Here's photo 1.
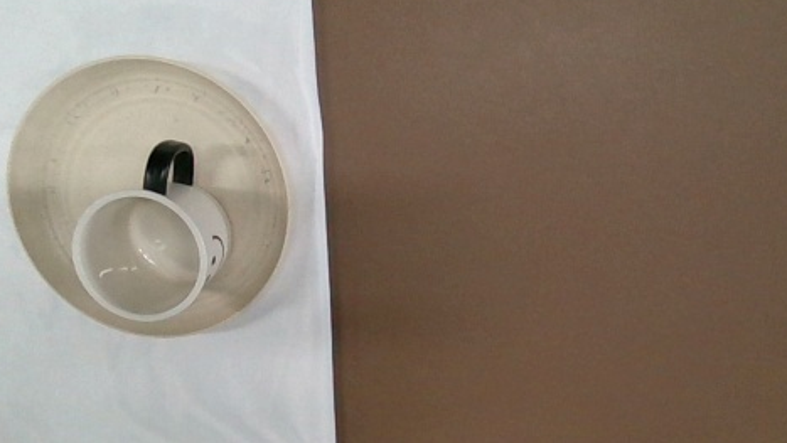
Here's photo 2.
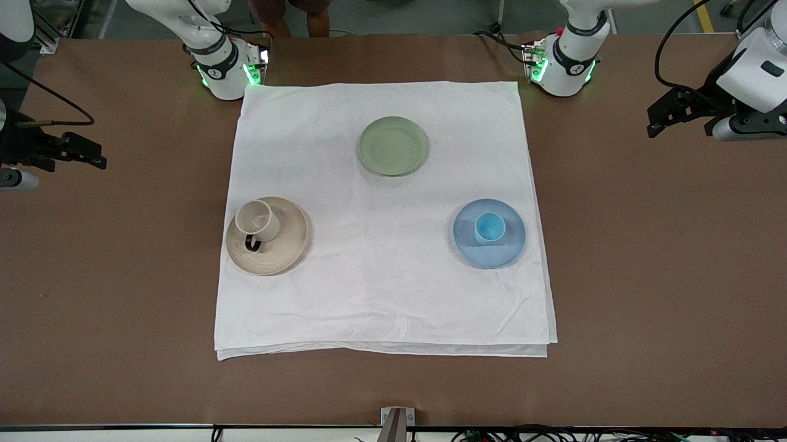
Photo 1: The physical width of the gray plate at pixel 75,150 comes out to 230 mm.
